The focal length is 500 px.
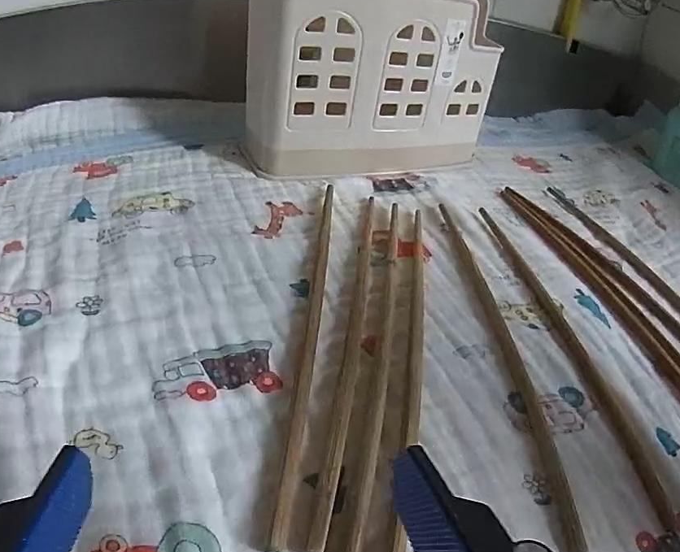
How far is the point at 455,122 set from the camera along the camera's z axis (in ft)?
1.240

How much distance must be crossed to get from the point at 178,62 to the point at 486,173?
0.273 metres

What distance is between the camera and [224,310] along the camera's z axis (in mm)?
232

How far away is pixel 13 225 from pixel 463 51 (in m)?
0.328

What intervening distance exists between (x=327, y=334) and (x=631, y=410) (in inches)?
6.59

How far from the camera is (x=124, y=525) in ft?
0.468

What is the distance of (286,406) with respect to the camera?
0.645ft

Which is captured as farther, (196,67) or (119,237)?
(196,67)

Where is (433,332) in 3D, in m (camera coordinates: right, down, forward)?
(0.047, 0.027, 0.246)

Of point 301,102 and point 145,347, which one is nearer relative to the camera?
point 145,347

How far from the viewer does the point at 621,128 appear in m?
0.615

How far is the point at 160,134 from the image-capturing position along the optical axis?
36.8cm

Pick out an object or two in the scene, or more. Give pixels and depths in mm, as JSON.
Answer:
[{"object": "cream utensil holder", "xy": [368, 78], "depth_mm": 318}, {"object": "chopsticks", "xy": [348, 383], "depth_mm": 207}]

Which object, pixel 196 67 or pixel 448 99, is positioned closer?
pixel 448 99

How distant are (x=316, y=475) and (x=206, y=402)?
0.053 metres

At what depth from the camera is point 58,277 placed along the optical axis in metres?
0.231

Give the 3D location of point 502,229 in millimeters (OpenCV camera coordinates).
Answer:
(113, -33, 335)

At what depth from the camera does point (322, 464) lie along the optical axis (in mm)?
177
